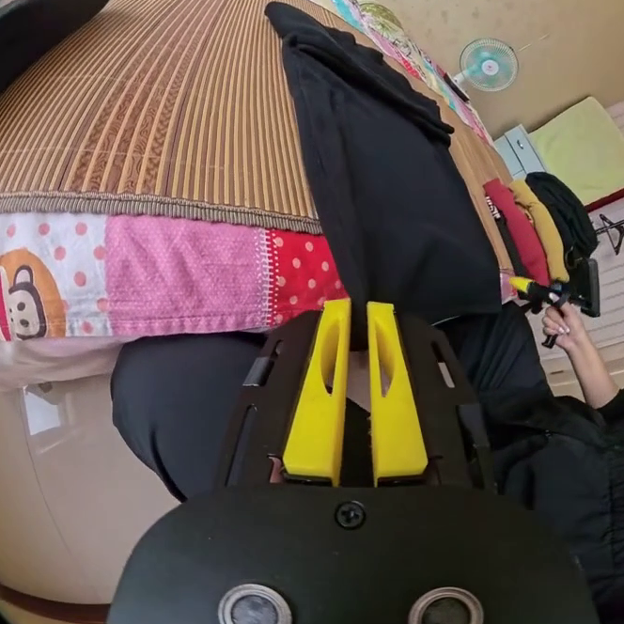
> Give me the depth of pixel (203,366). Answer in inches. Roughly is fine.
7 inches.
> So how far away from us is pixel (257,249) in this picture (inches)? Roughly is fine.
8 inches.
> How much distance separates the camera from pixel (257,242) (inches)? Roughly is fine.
8 inches.
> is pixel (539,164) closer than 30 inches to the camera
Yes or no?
No.
